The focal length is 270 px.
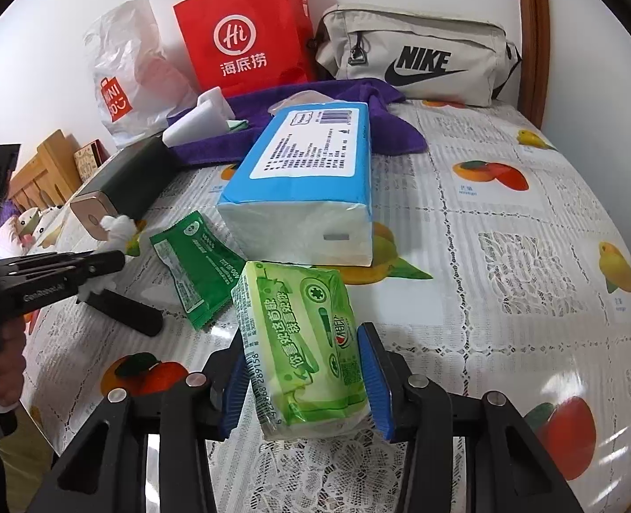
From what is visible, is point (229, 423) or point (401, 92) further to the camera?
point (401, 92)

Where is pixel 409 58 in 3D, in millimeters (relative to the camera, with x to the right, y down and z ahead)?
(155, -320, 336)

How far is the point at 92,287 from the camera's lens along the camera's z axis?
173 mm

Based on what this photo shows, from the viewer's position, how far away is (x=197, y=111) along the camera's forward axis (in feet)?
0.942

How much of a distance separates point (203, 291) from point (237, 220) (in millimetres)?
53

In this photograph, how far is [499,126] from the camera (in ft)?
1.013

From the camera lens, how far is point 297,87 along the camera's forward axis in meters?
0.403

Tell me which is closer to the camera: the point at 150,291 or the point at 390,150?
the point at 150,291

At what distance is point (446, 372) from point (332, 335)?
0.071 m

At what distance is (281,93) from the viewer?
411 mm

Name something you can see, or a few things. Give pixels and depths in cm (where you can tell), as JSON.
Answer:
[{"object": "wooden chair", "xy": [46, 166]}, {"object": "blue tissue pack", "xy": [306, 180], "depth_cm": 15.1}, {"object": "fruit-print lace cover", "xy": [500, 233]}, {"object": "light green tissue pack", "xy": [306, 347], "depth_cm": 9.6}, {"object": "dark green sachet", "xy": [198, 264], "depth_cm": 18.7}]

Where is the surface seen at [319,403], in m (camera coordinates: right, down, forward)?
(0.002, 0.050, 0.084)

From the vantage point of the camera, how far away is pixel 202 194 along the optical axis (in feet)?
0.895

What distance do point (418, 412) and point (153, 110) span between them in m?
0.618

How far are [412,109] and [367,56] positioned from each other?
4.82 inches

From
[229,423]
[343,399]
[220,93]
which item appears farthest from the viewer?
[220,93]

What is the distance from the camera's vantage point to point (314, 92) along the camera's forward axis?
328mm

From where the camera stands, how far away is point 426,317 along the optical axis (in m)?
0.144
